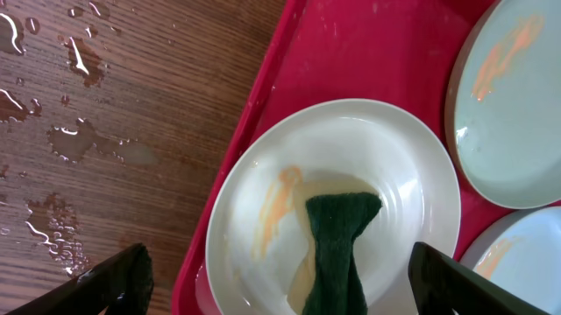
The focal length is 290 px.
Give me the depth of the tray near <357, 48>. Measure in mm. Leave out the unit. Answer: 191
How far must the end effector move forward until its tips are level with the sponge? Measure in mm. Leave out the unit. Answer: 93
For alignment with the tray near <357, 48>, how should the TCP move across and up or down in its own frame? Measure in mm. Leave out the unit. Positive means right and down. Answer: (52, -55)
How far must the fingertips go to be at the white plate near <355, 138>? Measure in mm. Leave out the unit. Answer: 121
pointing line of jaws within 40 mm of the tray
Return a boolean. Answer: False
